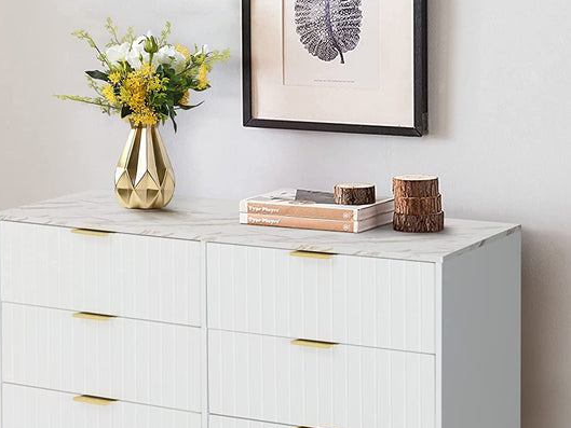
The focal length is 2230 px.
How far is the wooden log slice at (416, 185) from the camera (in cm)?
443.9
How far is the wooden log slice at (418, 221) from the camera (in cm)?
447.0
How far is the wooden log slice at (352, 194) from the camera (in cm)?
454.4
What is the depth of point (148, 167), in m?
4.91
